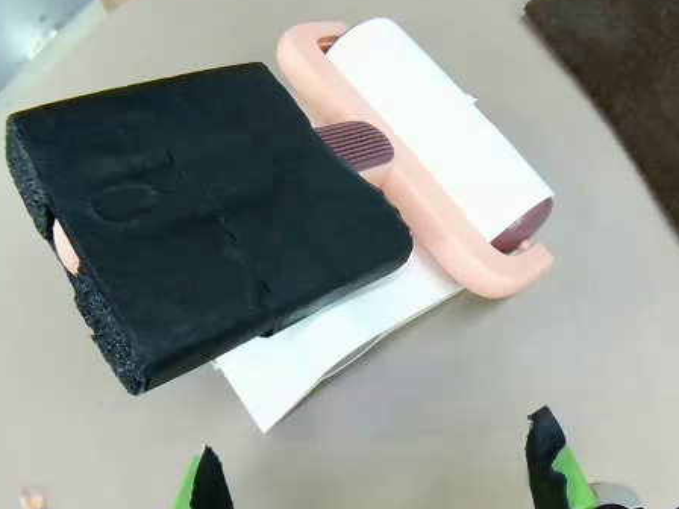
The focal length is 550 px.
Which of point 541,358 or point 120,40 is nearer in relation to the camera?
point 541,358

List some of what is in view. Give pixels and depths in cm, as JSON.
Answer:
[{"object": "black sponge", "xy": [208, 217], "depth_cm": 12.7}]

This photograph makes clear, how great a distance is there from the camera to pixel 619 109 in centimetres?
23.6

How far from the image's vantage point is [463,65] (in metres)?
0.26

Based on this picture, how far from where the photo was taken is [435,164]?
19.1 cm

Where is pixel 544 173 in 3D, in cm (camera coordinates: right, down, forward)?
(9.5, -3.8, 24.2)

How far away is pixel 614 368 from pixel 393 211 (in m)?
0.14

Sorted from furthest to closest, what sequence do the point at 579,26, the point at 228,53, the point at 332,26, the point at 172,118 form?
the point at 228,53 → the point at 579,26 → the point at 332,26 → the point at 172,118

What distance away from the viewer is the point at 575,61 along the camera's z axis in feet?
0.80

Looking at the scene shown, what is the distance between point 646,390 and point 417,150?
149 millimetres

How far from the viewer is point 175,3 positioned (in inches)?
11.57

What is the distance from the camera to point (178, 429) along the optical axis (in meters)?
0.24

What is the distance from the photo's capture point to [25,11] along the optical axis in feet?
3.99

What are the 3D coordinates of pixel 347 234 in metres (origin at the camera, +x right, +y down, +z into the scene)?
(0.002, -0.005, 0.141)

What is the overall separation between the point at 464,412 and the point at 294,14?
0.22 meters

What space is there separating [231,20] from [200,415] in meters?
0.21

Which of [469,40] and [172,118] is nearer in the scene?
[172,118]

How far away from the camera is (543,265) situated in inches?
7.49
